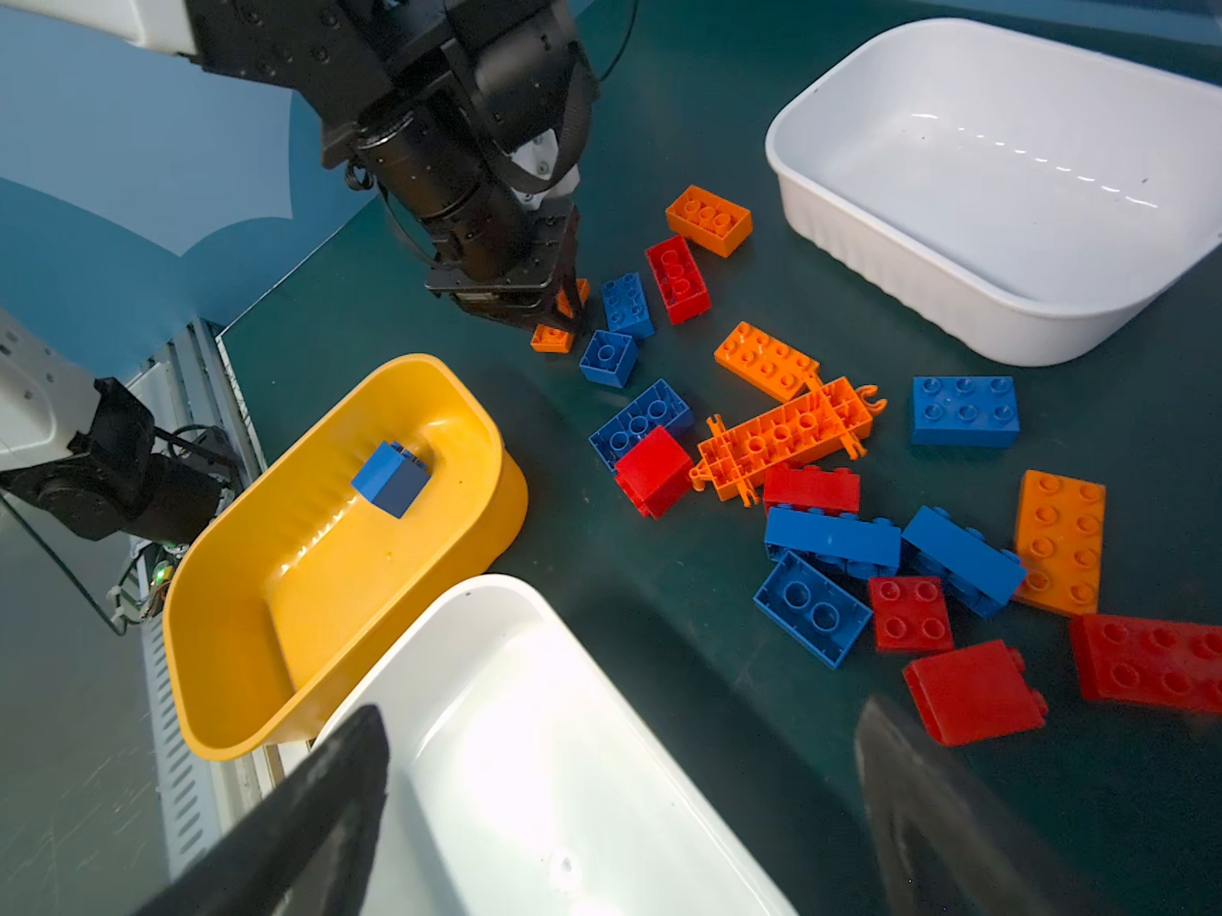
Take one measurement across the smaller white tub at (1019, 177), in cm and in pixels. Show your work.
True span: about 19.2 cm
Edge pixels: (976, 350), (1061, 44)
Apparent span = sqrt((1061 - 976)^2 + (350 - 44)^2) = 318 px
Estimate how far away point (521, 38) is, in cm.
24.9
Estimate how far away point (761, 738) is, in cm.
26.4
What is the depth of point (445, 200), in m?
0.286
